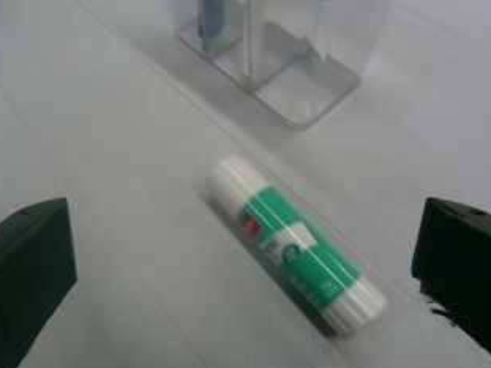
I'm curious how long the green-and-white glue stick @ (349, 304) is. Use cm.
9.5cm
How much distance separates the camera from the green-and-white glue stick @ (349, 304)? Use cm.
13.8cm
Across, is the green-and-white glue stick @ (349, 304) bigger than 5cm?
No
